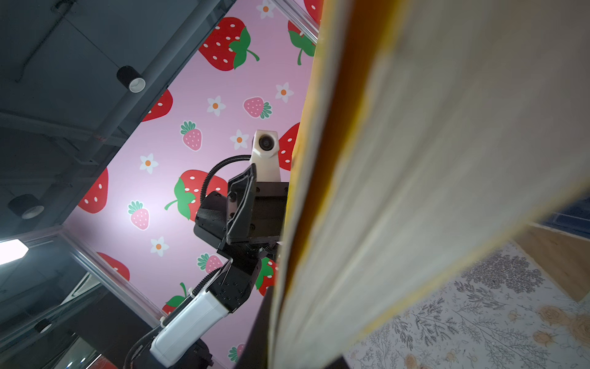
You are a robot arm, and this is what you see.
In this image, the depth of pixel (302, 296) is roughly 0.08 metres.
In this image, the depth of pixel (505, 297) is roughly 0.39 metres.
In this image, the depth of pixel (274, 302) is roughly 0.08 metres.
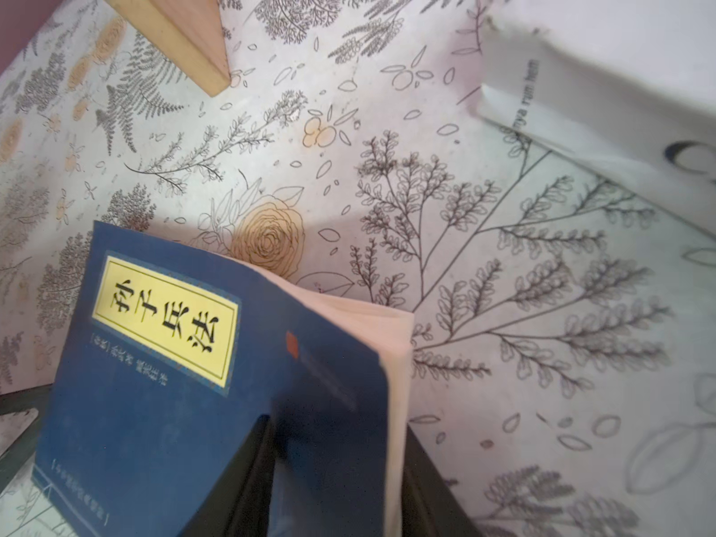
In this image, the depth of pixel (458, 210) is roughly 0.11 metres.
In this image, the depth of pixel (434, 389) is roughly 0.10 metres.
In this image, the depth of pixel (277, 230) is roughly 0.13 metres.
